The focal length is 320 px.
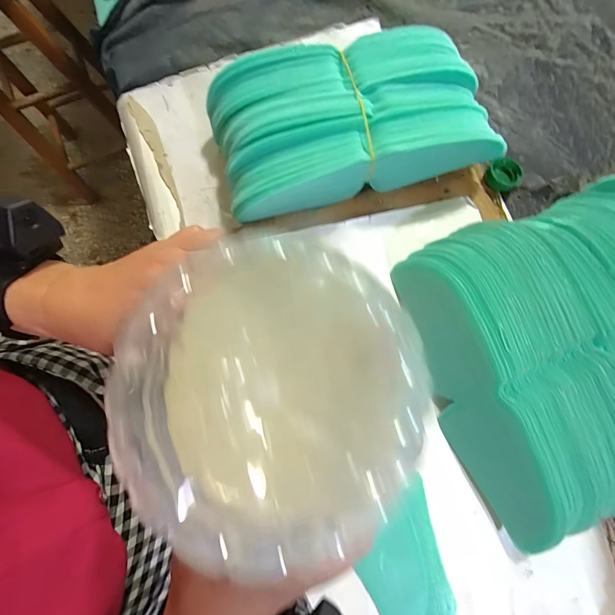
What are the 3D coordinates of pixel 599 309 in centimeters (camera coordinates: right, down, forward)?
(21.7, 0.2, 23.7)

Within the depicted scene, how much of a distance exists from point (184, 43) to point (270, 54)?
142 millimetres

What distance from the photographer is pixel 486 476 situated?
253 millimetres

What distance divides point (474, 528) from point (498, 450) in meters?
0.075

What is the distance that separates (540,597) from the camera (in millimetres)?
251

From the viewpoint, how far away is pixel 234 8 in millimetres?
344

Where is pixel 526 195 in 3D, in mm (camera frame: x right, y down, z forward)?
(220, -113, 319)

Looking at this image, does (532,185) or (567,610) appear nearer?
(567,610)

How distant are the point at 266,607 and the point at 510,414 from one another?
200mm

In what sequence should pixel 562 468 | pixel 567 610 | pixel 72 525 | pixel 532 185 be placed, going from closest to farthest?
pixel 72 525 < pixel 562 468 < pixel 567 610 < pixel 532 185

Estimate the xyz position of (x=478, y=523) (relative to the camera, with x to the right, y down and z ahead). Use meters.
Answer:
(0.141, 0.178, 0.261)

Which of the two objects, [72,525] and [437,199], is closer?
[72,525]

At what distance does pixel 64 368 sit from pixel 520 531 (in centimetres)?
41.2

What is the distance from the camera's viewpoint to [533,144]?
0.325 meters

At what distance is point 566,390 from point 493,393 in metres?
0.047

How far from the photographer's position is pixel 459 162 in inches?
11.21

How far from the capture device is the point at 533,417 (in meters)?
0.230

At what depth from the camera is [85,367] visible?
0.307 m

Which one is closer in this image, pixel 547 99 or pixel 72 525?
pixel 72 525

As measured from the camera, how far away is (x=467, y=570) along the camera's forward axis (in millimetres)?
255

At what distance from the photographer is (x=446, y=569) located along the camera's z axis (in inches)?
10.04

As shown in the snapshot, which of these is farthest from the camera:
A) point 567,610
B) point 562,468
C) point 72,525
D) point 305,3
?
point 305,3

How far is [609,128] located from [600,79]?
0.057 metres
